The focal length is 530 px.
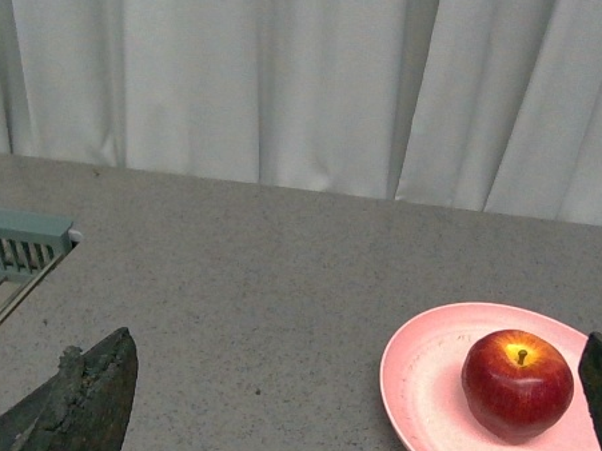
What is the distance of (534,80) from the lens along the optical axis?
642 mm

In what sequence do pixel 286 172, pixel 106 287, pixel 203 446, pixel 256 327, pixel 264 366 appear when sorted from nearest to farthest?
pixel 203 446, pixel 264 366, pixel 256 327, pixel 106 287, pixel 286 172

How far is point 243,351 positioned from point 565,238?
18.52 inches

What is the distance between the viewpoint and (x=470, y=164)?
72.9 cm

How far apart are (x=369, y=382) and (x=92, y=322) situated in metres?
0.27

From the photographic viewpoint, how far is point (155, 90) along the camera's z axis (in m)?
0.75

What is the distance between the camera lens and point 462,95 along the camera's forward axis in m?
0.67

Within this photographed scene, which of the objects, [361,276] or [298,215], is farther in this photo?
[298,215]

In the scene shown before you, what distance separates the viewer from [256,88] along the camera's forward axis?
72.6cm

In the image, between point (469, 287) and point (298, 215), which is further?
point (298, 215)

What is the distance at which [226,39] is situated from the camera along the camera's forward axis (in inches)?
27.41

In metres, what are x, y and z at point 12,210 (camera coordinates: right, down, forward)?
(-0.379, -0.020, 0.701)

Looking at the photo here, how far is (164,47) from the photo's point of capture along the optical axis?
715mm

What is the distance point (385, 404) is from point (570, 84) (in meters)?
0.46

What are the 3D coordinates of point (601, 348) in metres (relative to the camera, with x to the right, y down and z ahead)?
(0.053, 0.022, 0.093)

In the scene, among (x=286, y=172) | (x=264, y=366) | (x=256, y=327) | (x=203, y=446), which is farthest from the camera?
(x=286, y=172)

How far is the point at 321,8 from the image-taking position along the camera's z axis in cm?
66.2

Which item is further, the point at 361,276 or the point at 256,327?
the point at 361,276

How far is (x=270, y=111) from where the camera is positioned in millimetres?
745

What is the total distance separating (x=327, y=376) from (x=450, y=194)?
384 mm

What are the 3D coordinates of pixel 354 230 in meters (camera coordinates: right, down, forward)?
(0.069, 0.007, 0.695)

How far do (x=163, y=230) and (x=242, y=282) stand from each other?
151 millimetres

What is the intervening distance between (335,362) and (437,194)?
0.36 meters
